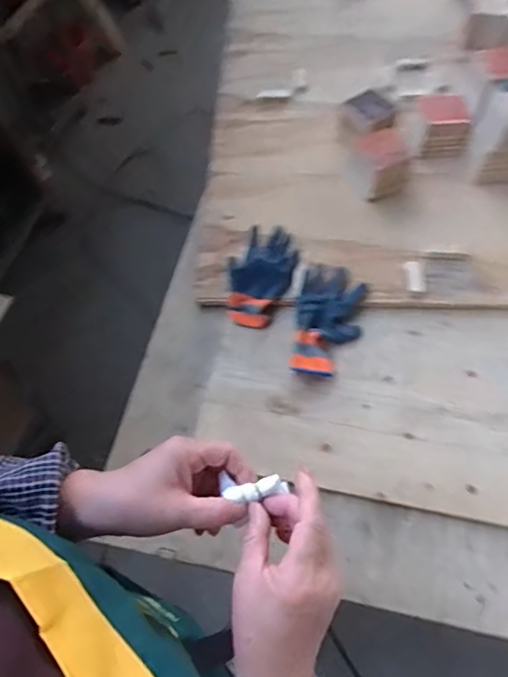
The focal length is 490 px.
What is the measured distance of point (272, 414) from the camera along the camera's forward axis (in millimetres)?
778

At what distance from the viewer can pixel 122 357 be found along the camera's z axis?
64.73 inches

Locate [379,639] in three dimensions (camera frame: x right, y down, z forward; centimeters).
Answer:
(31.1, 74.4, 122.3)

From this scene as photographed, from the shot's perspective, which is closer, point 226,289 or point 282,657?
point 282,657

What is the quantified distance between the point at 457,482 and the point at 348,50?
3.331 ft

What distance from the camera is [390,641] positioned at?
3.987 feet

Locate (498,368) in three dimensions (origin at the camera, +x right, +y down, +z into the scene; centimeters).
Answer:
(39.7, 4.8, 80.4)

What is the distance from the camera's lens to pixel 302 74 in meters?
0.99

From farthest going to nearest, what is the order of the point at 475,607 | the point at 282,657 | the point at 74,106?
the point at 74,106 → the point at 475,607 → the point at 282,657

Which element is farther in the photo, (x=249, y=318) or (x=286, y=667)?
(x=249, y=318)

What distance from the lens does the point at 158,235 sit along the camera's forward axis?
1.49 metres

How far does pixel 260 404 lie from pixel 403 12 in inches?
41.94

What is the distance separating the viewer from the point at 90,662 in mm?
247

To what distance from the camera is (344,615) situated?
49.04 inches

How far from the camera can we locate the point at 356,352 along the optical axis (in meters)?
0.81

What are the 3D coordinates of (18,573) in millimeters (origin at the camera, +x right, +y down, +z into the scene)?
(-121, 121, 255)

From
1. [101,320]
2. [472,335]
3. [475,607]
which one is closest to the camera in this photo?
[475,607]

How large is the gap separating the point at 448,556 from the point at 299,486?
1.533ft

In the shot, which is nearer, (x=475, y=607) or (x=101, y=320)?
(x=475, y=607)

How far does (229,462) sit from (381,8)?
4.145ft

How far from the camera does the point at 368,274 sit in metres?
0.85

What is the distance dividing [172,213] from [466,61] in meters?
0.86

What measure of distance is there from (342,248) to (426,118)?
316 millimetres
